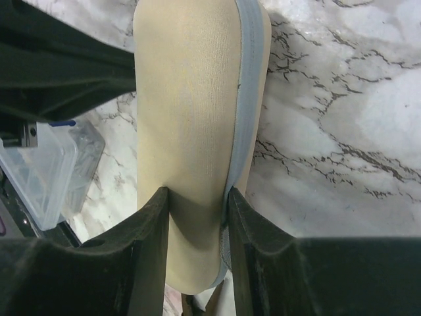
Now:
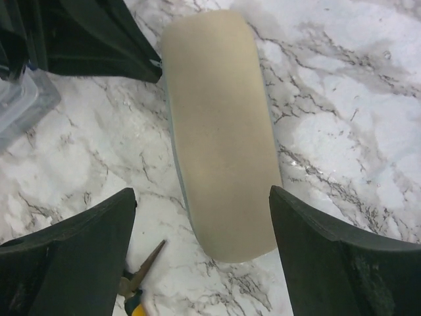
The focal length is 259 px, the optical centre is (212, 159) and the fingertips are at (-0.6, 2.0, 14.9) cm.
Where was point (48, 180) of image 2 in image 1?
[117, 219]
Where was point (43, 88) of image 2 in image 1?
[87, 138]
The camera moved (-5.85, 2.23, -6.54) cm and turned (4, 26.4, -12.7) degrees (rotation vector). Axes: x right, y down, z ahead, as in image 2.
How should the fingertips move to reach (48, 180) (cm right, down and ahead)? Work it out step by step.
Same point in image 1: (117, 219)
Lens distortion: small
Without the rotation = (117, 219) rotated by (-4, -26.4, 12.7) degrees = (-86, 217)
Disparity in x = -86 - 48 = -134 px
Pixels from centre = -86 - 212 = -298 px
Depth = (focal length * move right - pixels from centre * move ahead) / disparity = (259 * (-5.85) - (-298) * (-6.54)) / (-134) = (-1515.15 - 1948.92) / (-134) = -3464.07 / (-134) = 25.9 cm
Right of the camera ~ -16.6 cm
Down from the camera ~ 2.2 cm
Offset = (right, down, depth) - fingertips = (-16.6, 2.2, 25.9) - (-0.6, 2.0, 14.9) = (-16.0, 0.2, 11.0) cm
Between the fingers? no
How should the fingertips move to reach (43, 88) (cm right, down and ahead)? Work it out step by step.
Same point in image 1: (87, 138)
Lens distortion: small
Without the rotation = (87, 138) rotated by (-4, -26.4, 12.7) degrees = (-106, 95)
Disparity in x = -106 - 43 = -149 px
Pixels from centre = -106 - 212 = -318 px
Depth = (focal length * move right - pixels from centre * move ahead) / disparity = (259 * (-5.85) - (-318) * (-6.54)) / (-149) = (-1515.15 - 2079.72) / (-149) = -3594.87 / (-149) = 24.1 cm
Right of the camera ~ -15.9 cm
Down from the camera ~ -6.7 cm
Offset = (right, down, depth) - fingertips = (-15.9, -6.7, 24.1) - (-0.6, 2.0, 14.9) = (-15.3, -8.7, 9.2) cm
Between the fingers? no
